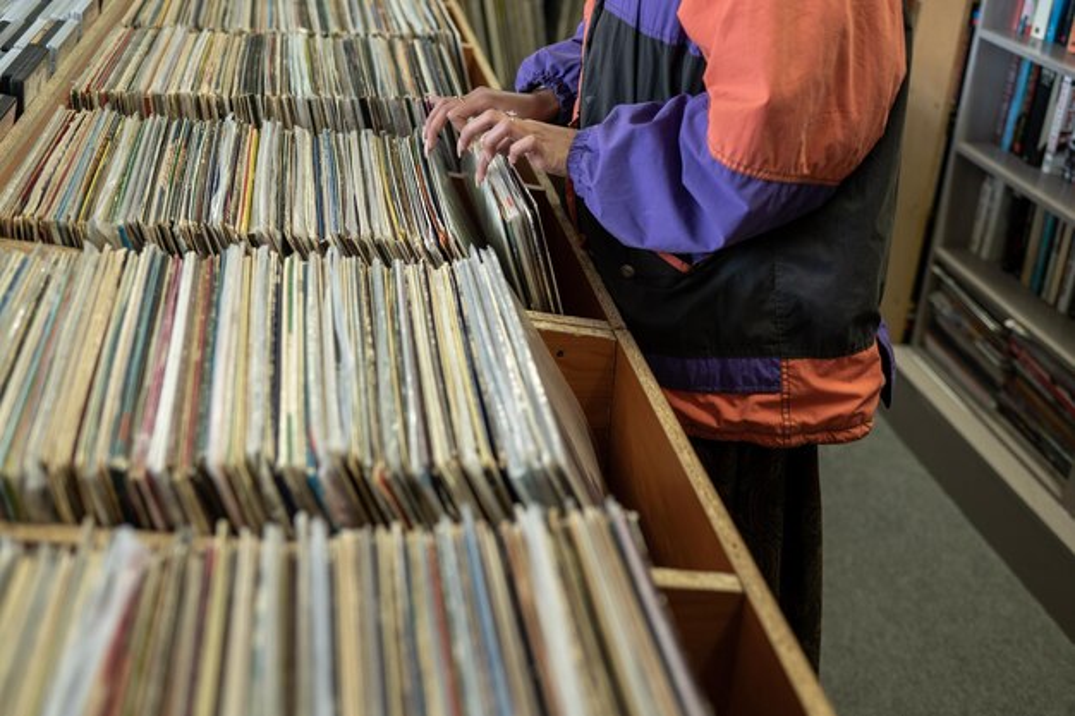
closest to cam between the jacket cuff at pixel column 581, row 162 and the stack of vinyl records at pixel column 272, row 76? the jacket cuff
distance camera the dark trousers 284 cm
How far back from the lens is pixel column 935, row 588? 388 cm
From where this photo was taken, how far away is pixel column 526, row 447? 212 cm
If I drew a straight line from pixel column 935, row 588 to the dark trousers at pixel column 777, row 522, how long would it be? 122 cm
